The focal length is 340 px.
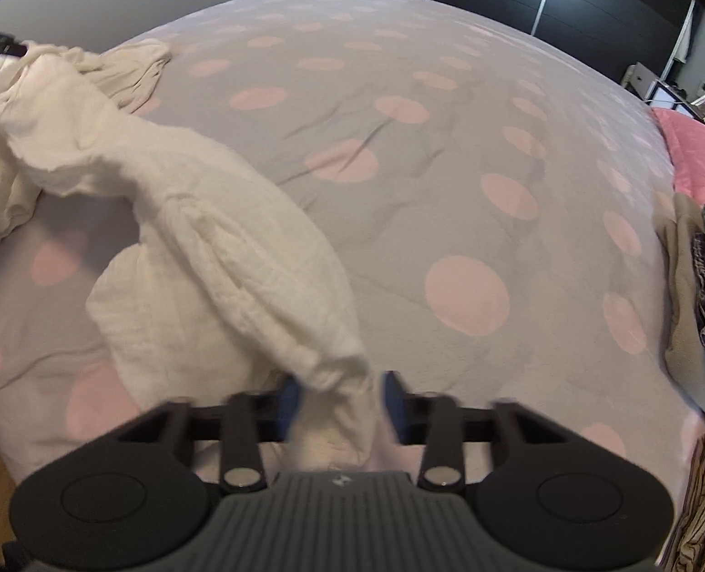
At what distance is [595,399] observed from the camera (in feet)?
0.706

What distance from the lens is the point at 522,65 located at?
0.650 meters

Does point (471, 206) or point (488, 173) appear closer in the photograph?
point (471, 206)

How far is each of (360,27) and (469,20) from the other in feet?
1.912

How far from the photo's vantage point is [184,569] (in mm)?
30

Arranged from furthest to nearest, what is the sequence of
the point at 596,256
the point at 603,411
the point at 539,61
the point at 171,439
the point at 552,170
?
1. the point at 539,61
2. the point at 552,170
3. the point at 596,256
4. the point at 603,411
5. the point at 171,439

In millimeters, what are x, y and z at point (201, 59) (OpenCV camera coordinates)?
(-268, -415, 476)

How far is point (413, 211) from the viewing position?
298mm

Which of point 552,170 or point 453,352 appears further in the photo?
point 552,170

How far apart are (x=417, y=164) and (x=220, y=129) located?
0.225m

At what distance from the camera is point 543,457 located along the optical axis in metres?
0.056

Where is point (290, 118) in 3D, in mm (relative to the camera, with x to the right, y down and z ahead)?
(-70, -195, 361)

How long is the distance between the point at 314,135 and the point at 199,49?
1.439ft

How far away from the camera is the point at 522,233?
0.303 m

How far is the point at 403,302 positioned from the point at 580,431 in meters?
0.174

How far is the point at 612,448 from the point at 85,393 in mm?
408

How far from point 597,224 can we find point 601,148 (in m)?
0.268

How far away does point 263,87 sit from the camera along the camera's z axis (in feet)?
1.332

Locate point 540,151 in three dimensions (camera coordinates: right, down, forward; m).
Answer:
(0.265, -0.192, 0.404)

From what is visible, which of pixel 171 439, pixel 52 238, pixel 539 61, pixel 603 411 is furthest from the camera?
pixel 539 61

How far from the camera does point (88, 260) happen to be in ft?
0.782

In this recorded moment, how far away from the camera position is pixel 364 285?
0.825 feet

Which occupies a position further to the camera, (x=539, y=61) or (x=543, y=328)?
(x=539, y=61)
